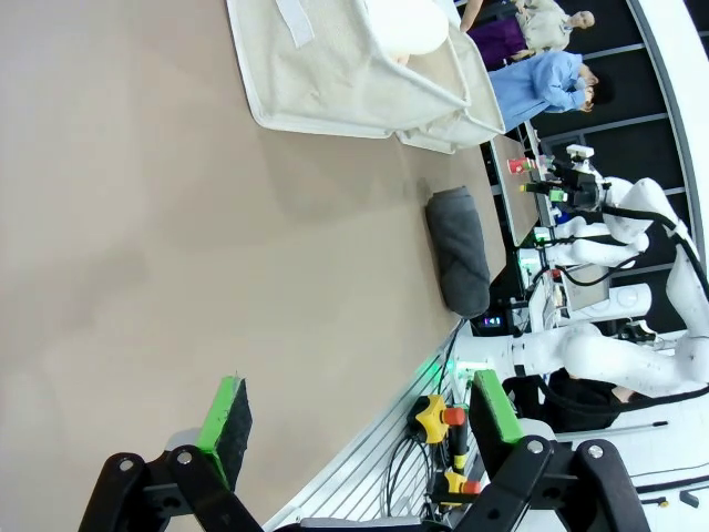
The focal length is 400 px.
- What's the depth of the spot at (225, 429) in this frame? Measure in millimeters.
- 106 mm
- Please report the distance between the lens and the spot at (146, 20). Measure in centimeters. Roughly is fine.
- 25 cm
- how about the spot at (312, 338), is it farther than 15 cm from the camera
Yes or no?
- Yes
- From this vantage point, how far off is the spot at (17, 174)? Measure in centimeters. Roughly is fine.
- 17 cm
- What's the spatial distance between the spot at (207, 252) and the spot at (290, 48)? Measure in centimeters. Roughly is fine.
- 19 cm
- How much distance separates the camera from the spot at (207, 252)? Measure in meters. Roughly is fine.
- 0.28 m
